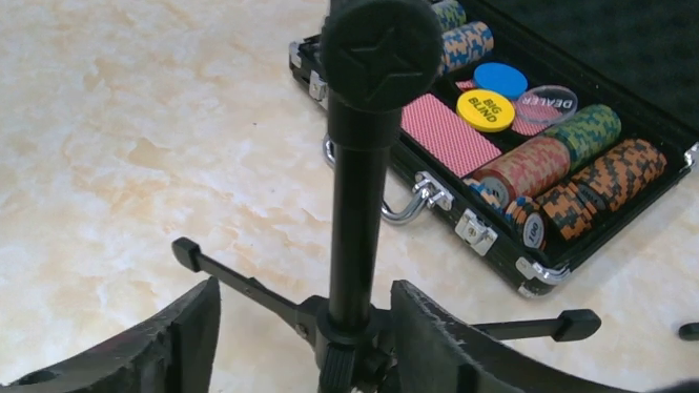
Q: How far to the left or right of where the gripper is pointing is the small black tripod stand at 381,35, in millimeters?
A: right: 15
